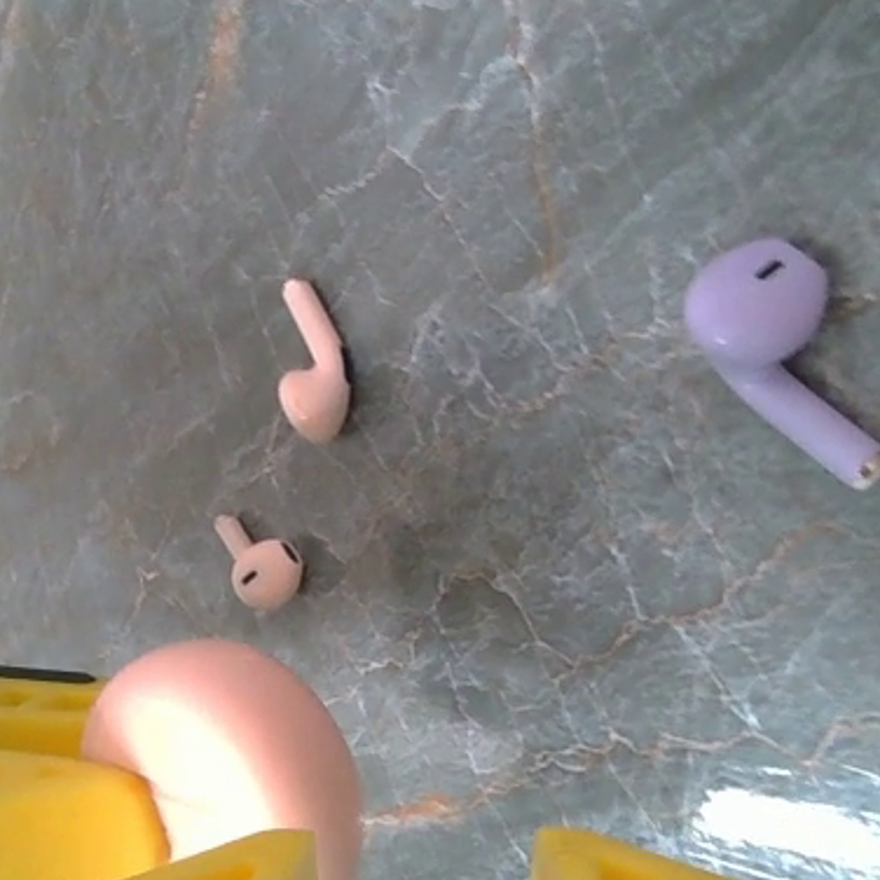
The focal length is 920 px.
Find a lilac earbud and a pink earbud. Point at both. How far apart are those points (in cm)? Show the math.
Lilac earbud: pixel (757, 303), depth ~ 10.8 cm
Pink earbud: pixel (314, 392), depth ~ 17.8 cm
Offset across the image ~ 6.0 cm
Depth offset = 17.8 - 10.8 = 7.0 cm
Total distance = sqrt(offset across the image**2 + depth offset**2) = sqrt(6.0**2 + 7.0**2) = 9.2 cm
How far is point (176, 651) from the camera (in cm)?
13.5
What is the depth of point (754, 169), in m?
0.115
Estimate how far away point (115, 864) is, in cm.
13.1
